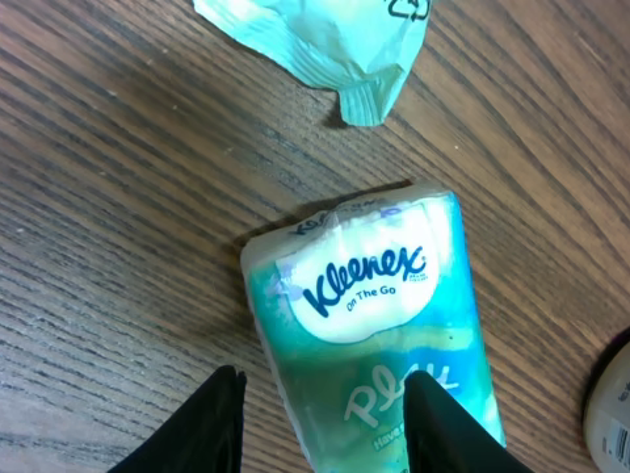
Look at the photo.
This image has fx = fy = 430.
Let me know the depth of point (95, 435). approximately 11.3 cm
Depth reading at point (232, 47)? approximately 10.0 cm
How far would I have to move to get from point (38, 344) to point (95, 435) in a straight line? approximately 2.9 cm
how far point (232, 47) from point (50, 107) approximately 4.2 cm
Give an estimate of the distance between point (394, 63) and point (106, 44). approximately 6.3 cm
